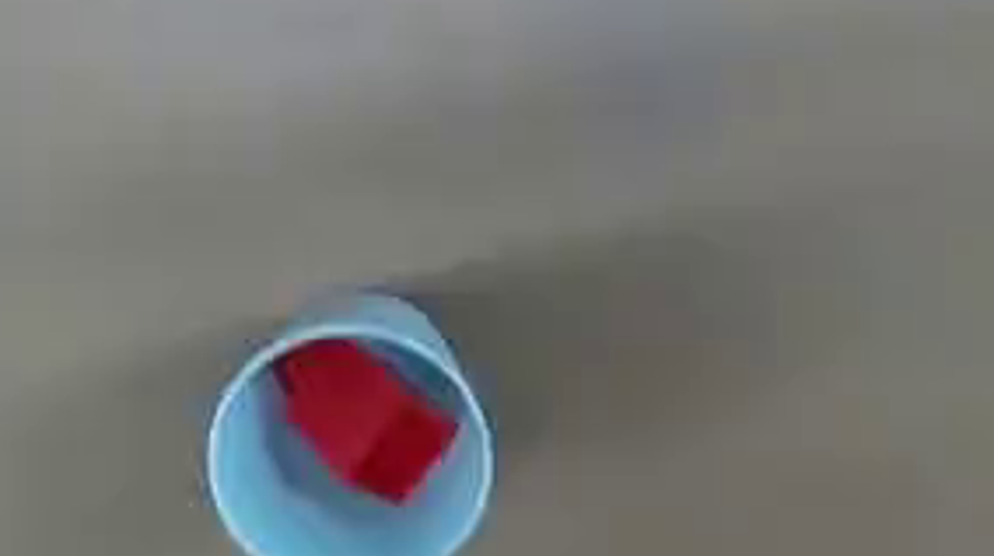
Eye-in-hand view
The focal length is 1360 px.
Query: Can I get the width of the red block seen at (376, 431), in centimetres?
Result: Approximately 3.2 cm.
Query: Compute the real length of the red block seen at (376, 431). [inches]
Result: Approximately 2.1 in.
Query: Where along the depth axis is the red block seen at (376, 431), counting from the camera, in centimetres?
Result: Approximately 38.9 cm.
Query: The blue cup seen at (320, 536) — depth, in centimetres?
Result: Approximately 39.3 cm.
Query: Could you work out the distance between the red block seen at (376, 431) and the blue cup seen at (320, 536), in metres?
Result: Approximately 0.035 m.
